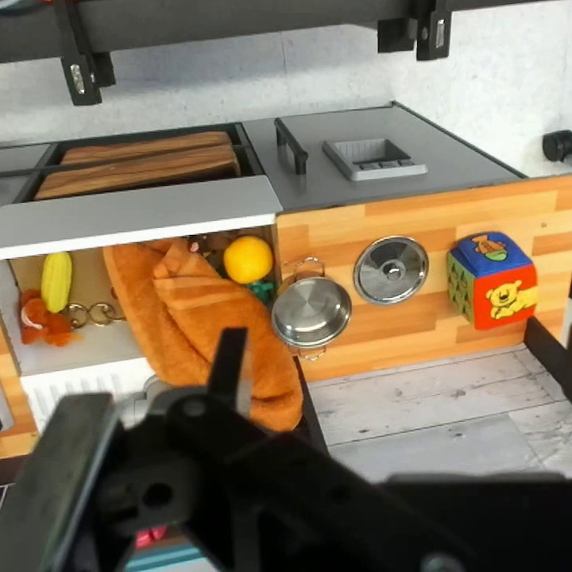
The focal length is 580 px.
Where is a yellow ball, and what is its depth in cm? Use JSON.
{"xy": [246, 255], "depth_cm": 69.6}
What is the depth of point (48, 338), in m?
0.700
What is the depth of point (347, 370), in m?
0.759
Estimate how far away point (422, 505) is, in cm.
8.5
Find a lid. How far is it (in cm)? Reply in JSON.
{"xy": [392, 267], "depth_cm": 70.4}
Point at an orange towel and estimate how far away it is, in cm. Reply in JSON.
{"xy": [179, 303], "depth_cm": 65.4}
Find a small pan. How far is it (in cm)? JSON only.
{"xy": [310, 312], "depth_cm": 69.7}
